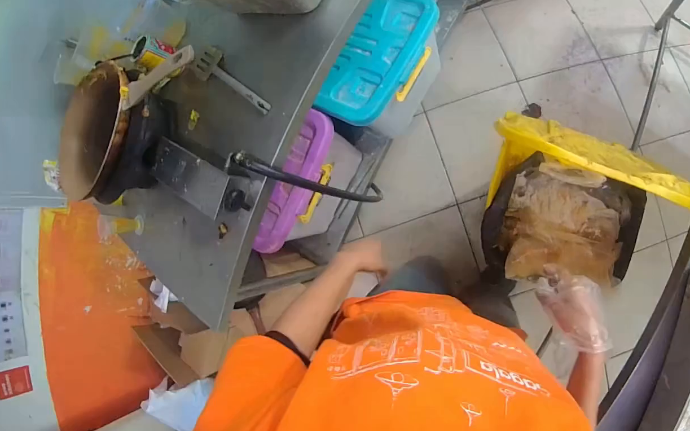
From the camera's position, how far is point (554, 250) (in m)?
0.669

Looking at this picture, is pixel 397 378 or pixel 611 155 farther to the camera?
pixel 611 155

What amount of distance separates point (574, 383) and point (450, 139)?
1.077 metres

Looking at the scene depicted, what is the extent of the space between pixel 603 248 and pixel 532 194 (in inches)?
8.80

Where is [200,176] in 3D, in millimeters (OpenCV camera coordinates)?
(-272, -75, 606)

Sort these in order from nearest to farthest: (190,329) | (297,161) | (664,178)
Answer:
1. (664,178)
2. (297,161)
3. (190,329)

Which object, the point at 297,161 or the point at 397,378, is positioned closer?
the point at 397,378

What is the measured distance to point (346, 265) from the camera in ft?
1.719

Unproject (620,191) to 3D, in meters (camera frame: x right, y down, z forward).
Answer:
(0.652, -0.071, 0.641)

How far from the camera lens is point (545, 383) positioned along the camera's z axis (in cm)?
25.1

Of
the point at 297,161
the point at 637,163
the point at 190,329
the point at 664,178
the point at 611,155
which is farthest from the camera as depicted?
the point at 190,329

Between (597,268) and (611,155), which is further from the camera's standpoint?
(597,268)

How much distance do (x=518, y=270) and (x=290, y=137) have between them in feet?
1.833

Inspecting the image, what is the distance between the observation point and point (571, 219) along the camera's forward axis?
2.261ft

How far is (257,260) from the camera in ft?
3.630

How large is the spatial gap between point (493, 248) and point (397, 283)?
26.6 centimetres

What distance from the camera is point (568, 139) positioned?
0.569m

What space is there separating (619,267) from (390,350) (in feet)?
2.261

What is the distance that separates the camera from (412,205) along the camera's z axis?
51.75 inches

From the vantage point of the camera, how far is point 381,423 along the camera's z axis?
195 millimetres

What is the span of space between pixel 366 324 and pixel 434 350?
0.135 meters

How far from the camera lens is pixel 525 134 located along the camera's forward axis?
1.495ft

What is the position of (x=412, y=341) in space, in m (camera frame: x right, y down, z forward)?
(0.051, 0.099, 0.258)
